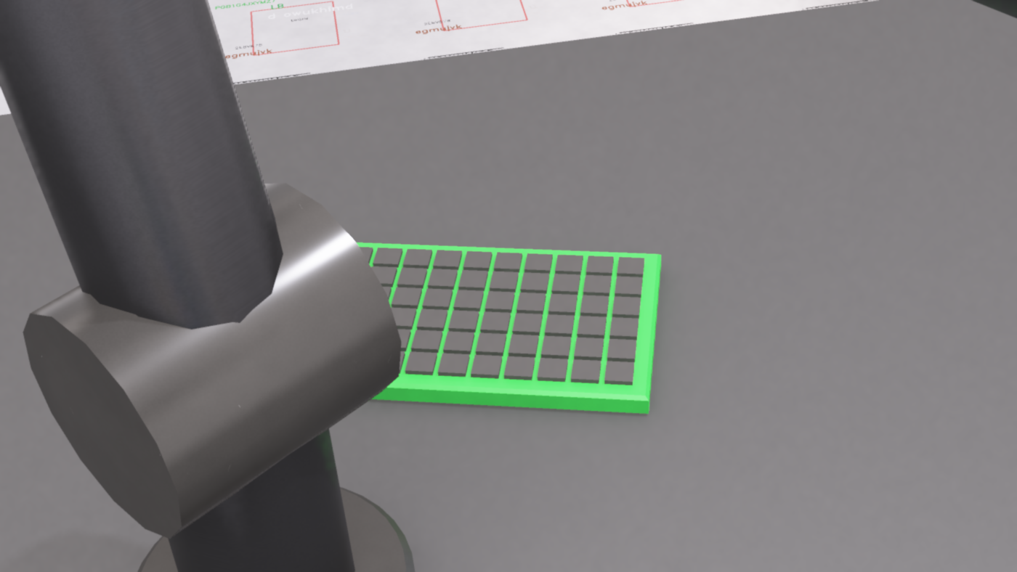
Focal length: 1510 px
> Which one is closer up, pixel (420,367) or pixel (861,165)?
pixel (420,367)
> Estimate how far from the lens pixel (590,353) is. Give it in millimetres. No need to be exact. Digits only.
864
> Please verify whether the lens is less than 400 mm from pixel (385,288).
No
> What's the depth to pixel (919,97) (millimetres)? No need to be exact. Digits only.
1077
